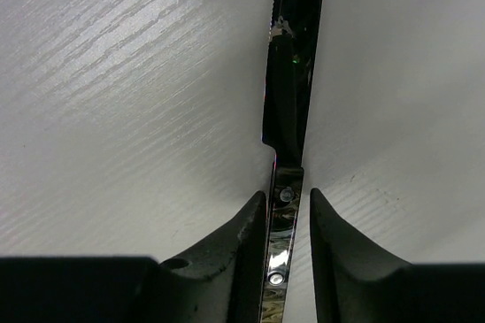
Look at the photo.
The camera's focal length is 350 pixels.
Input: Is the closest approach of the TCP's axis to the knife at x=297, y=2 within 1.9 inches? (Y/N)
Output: N
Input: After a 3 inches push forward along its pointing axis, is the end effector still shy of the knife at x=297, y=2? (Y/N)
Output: N
